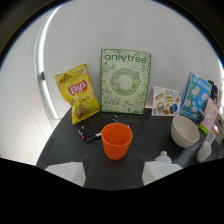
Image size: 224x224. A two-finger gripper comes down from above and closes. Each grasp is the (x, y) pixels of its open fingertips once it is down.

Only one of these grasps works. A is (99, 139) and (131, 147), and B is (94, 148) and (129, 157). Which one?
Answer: A

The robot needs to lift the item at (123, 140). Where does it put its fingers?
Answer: [[99, 138], [133, 141]]

